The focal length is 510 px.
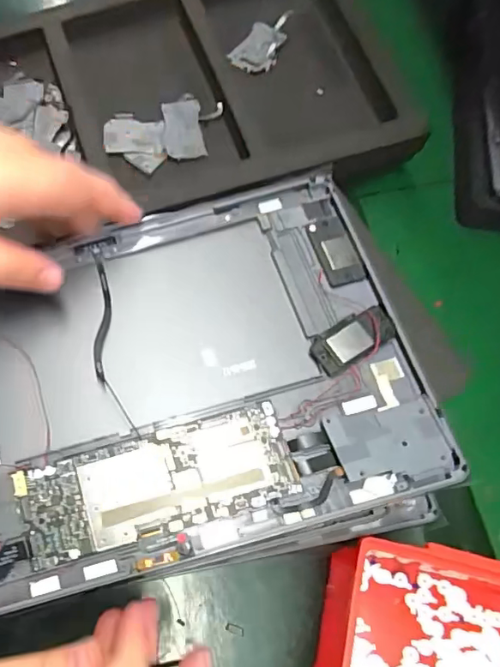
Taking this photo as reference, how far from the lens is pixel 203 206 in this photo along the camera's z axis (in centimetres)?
27.8

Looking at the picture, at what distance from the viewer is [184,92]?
0.442 meters

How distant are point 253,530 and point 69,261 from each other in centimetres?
16.2

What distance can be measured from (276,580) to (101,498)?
0.158 metres

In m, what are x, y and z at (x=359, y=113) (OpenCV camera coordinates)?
(0.071, -0.160, 0.447)

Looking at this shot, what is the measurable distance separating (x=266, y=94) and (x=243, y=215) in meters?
0.219

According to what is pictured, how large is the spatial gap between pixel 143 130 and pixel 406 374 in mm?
287

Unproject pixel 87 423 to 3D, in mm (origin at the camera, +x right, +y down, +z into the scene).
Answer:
(-79, 44, 227)

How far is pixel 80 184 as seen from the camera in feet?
0.744

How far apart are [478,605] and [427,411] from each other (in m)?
0.172

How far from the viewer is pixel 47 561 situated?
0.198m

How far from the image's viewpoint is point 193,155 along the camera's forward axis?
1.396 feet

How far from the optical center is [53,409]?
228mm

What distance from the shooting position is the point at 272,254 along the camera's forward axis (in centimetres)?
27.9

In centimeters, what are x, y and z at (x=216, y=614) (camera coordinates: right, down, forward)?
(-2.4, 18.2, 31.0)

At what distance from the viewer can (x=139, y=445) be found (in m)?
0.226

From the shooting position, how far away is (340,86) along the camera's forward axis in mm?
470

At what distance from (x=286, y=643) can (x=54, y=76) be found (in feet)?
1.506
